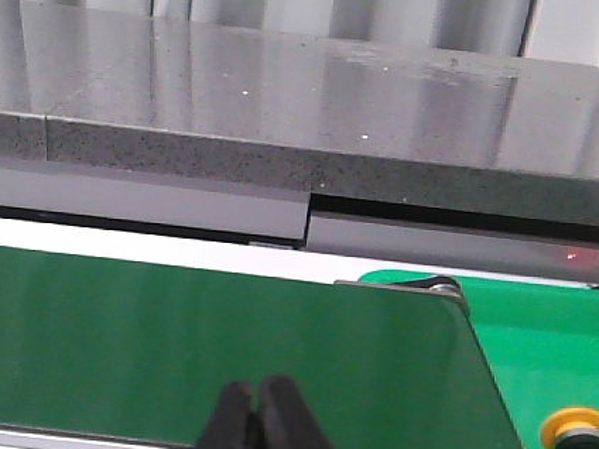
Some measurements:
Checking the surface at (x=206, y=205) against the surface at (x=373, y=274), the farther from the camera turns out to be the surface at (x=206, y=205).
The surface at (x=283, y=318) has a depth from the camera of 14 in.
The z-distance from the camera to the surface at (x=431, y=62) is 39 in.
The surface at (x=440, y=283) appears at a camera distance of 17 in.
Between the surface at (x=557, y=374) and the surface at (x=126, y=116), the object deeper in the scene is the surface at (x=126, y=116).
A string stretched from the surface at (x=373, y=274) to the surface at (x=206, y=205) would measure 6 in.
